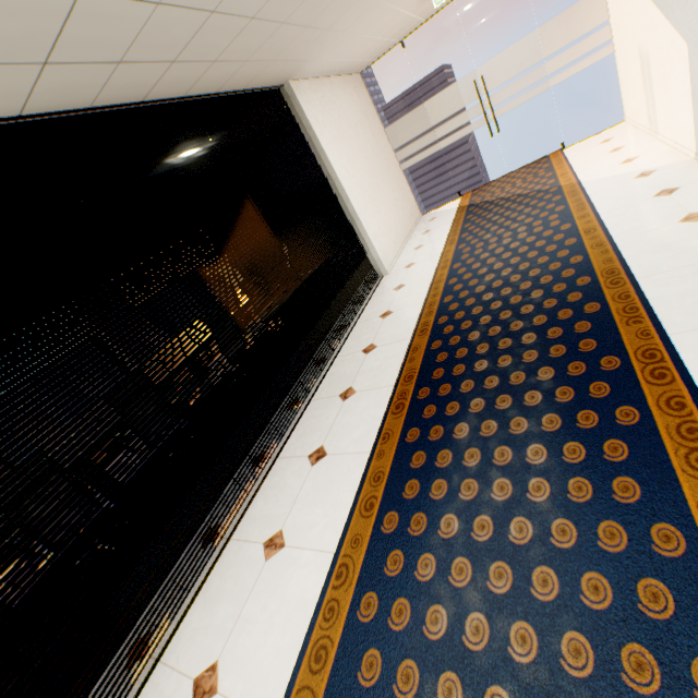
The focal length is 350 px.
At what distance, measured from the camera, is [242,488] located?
9.70 ft

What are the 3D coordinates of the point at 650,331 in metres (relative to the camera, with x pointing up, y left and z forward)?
(0.11, -1.92, 2.22)

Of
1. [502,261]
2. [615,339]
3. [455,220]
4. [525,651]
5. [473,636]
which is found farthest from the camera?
[455,220]

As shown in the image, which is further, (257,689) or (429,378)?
(429,378)

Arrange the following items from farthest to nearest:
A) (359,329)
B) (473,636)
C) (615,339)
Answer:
(359,329)
(615,339)
(473,636)

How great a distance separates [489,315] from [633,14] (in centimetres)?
459

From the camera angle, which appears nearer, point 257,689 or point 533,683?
point 533,683

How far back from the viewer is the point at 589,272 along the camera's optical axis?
3.05 meters

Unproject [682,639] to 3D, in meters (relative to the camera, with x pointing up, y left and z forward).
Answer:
(-0.97, -1.11, 1.17)

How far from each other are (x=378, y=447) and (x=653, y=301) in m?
2.18

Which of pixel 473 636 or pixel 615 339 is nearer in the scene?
pixel 473 636

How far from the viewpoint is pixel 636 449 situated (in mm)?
1707

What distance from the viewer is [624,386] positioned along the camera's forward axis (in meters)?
2.01

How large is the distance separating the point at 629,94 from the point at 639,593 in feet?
23.2

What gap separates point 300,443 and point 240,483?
0.61 meters

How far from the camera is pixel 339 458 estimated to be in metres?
2.78

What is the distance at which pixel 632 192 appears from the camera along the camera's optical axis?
3832 mm

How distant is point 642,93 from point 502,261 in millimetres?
3403

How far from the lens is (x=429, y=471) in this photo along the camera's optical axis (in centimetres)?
223

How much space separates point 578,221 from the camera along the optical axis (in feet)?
12.8

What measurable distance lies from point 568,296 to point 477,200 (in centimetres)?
452

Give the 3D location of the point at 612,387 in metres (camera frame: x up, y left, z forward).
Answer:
(-0.23, -1.54, 2.04)

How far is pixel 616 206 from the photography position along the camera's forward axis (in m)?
3.75
